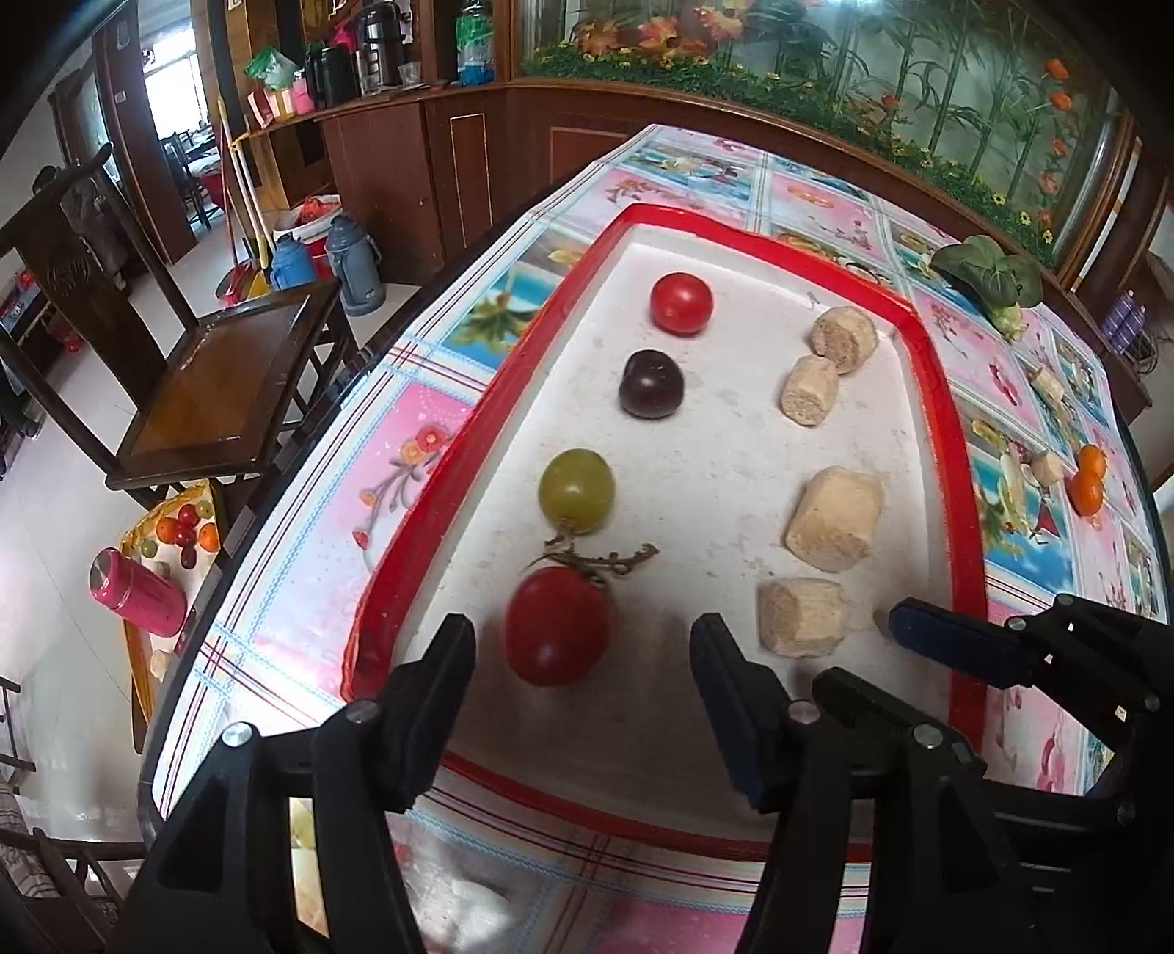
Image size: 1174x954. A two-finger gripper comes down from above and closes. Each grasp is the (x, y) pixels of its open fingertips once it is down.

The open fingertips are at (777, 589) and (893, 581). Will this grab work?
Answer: No

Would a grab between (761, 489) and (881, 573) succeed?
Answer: Yes

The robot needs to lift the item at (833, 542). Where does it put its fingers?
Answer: [[769, 495], [875, 556]]

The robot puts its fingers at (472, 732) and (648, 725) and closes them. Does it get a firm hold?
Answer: No

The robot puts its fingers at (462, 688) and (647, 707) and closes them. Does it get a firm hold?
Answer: No

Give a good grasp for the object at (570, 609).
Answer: [[475, 633], [643, 633]]

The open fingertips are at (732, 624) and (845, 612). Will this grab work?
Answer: Yes

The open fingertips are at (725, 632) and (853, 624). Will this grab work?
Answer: Yes

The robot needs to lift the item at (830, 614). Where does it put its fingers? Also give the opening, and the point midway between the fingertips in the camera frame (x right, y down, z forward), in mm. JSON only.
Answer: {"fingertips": [[731, 609], [849, 638]], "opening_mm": 47, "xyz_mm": [71, 40, 134]}

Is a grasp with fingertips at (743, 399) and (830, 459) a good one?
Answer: No

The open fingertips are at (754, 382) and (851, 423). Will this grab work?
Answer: Yes

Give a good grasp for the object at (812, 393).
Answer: [[765, 371], [845, 426]]

